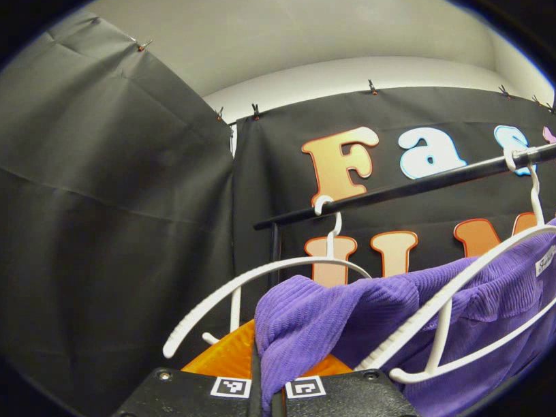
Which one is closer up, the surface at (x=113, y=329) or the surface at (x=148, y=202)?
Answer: Of the surface at (x=148, y=202) and the surface at (x=113, y=329), the one nearer the lens is the surface at (x=113, y=329).
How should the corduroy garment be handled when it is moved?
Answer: Grip the fabric gently without pulling hard.
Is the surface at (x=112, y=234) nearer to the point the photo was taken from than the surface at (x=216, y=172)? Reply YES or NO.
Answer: YES
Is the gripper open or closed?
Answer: Closed or nearly closed, with fabric between its fingers.
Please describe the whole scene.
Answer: A purple corduroy garment and white hangers are in front of the camera, with a dark rail running across the view. Behind them are black sheets held up by clips, decorated with large colourful letters. Two dark gripper fingers with black-and-white square markers are at the bottom of the photo.
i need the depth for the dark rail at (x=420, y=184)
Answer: The dark rail at (x=420, y=184) is at a depth of 0.186 m.
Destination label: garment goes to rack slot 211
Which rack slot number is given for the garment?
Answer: The garment goes to rack slot 211.
